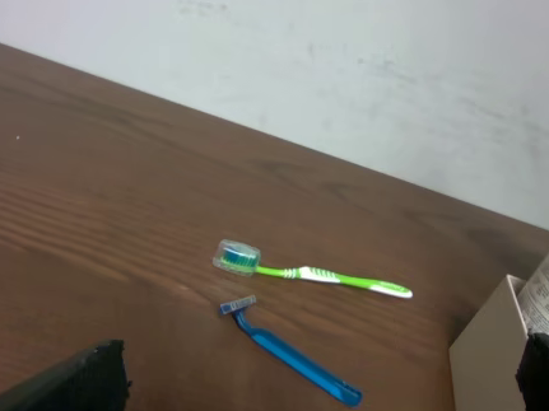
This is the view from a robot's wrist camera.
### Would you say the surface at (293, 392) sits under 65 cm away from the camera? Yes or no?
yes

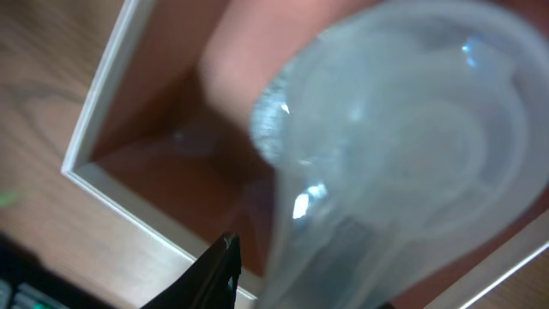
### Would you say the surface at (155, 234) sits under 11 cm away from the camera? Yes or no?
no

